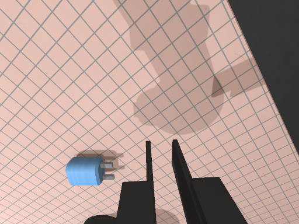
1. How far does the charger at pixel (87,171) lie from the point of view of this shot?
around 0.173 m
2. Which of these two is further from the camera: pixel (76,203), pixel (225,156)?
pixel (76,203)
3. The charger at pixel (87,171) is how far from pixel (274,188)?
around 0.279 m
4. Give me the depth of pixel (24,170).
around 0.208 m
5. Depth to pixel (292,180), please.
around 0.211 m
